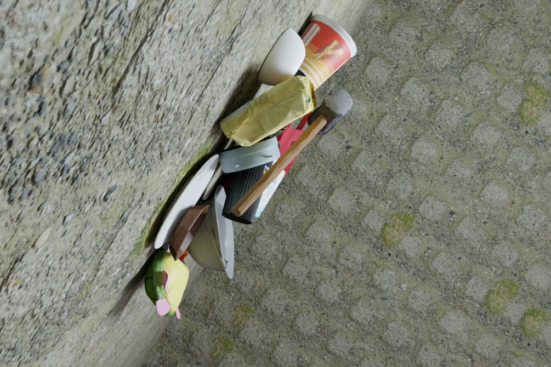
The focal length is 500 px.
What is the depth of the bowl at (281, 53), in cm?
94.0
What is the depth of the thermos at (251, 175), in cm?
112.7
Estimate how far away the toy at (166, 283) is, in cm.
107.7
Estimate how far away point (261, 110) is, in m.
0.892
